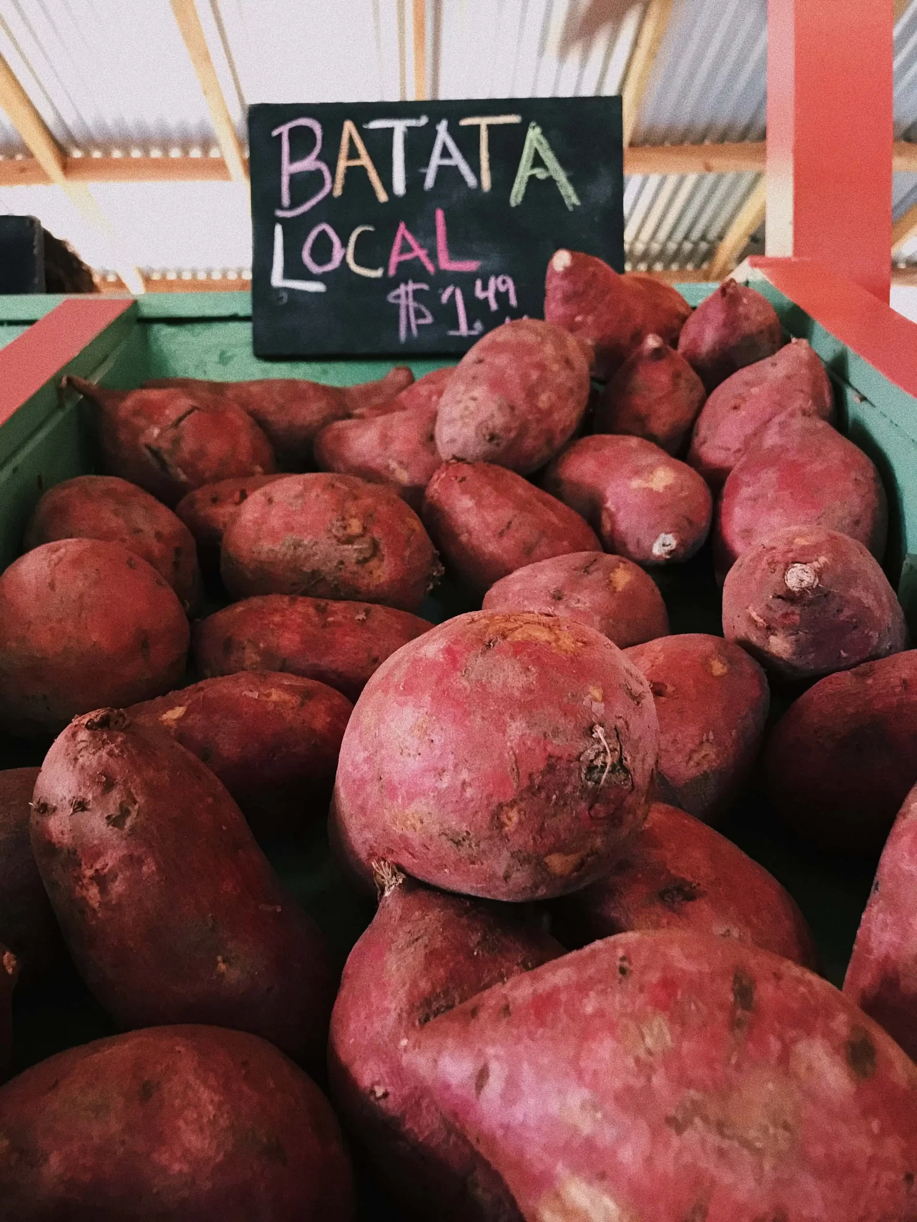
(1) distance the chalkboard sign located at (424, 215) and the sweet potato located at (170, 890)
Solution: roughly 56.5 cm
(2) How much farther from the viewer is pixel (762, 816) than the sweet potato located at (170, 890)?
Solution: My estimate is 9.5 cm.
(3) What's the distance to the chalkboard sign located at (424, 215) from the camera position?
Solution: 83.4 cm or so.
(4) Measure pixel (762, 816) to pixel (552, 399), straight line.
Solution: The distance is about 26.8 cm.
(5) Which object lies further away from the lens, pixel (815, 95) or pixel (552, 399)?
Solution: Looks like pixel (815, 95).
